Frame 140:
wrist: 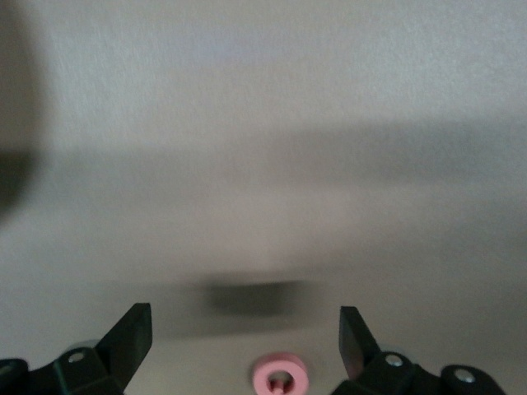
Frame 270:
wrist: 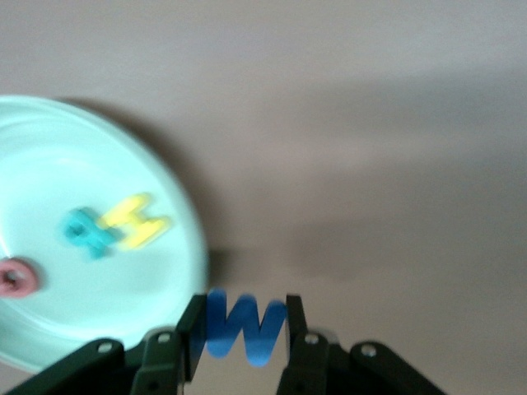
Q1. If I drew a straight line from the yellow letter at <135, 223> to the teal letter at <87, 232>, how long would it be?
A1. 3.7 cm.

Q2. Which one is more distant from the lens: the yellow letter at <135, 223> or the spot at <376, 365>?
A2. The yellow letter at <135, 223>.

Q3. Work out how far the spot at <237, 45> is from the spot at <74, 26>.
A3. 9.6 cm.

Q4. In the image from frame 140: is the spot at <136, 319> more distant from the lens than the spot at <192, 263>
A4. No.

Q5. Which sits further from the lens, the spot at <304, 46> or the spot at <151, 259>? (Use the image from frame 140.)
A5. The spot at <151, 259>.

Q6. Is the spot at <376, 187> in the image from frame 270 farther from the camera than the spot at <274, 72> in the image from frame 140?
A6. Yes.

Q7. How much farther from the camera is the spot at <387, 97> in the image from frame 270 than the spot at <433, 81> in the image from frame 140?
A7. 3.9 cm.

